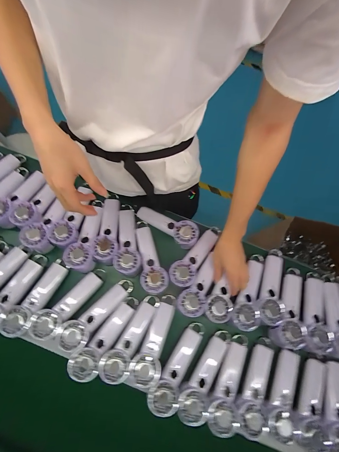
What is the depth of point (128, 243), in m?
0.55
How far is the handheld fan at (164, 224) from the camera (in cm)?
58.9
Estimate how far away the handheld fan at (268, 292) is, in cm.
55.9
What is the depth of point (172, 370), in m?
0.49
